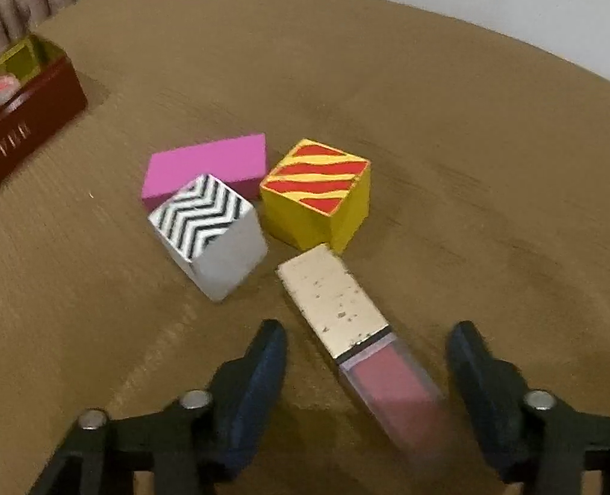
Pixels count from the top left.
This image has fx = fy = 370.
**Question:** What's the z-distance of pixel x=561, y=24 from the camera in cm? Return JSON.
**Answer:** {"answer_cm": 23.0}

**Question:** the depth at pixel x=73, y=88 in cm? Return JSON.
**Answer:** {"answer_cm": 22.4}

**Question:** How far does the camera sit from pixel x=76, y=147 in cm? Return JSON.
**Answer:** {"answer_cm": 22.6}

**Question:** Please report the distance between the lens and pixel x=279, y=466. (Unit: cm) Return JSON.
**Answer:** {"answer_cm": 11.2}

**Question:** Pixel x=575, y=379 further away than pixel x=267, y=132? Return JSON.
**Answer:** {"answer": false}

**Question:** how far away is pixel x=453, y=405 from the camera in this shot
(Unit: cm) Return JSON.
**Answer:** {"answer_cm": 11.7}

